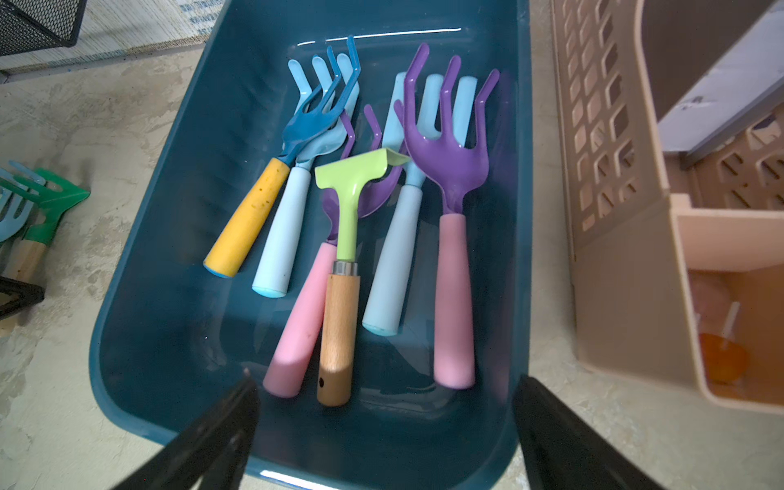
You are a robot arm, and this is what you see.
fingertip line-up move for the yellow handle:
left: 11.5 centimetres; up: 0.6 centimetres
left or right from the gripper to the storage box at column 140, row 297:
left
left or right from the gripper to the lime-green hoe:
left
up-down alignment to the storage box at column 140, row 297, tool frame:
down: 2.7 centimetres
